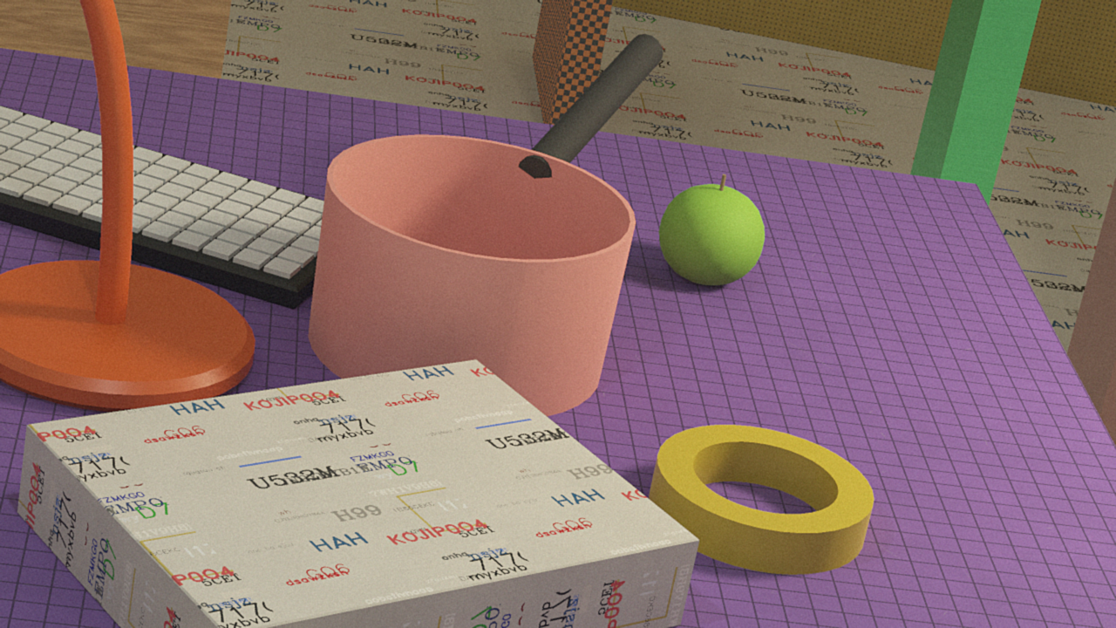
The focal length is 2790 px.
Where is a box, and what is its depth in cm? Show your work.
Location: (352, 511)
Endpoints: (19, 493), (642, 493)
Size in the image = 642 − 19 = 623 px
True size ≈ 29.4 cm
Depth = focal length × true size / size in the image = 2790 × 29.4 / 623 = 131.7 cm
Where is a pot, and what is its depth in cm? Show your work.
Location: (487, 212)
Endpoints: (326, 180), (633, 231)
Size in the image = √((633 − 326)² + (231 − 180)²) = 311 px
True size ≈ 17.1 cm
Depth = focal length × true size / size in the image = 2790 × 17.1 / 311 = 153.4 cm
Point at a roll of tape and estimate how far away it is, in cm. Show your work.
Location: (757, 529)
Endpoints: (654, 473), (867, 526)
Size in the image = √((867 − 654)² + (526 − 473)²) = 219 px
True size ≈ 11.1 cm
Depth = focal length × true size / size in the image = 2790 × 11.1 / 219 = 141.4 cm
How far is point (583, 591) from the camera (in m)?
1.275
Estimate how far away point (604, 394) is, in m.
1.539
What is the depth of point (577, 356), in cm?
149.8
